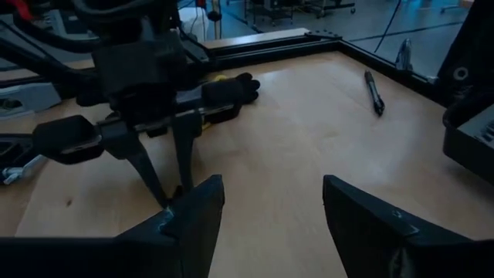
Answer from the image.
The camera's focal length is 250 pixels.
Compute the distance along the gripper's forward axis from the finger tips to the black pen.
Estimated 25.1 centimeters.
lateral delta fingertips to the black pen
For the black pen: 17.0 centimeters right.
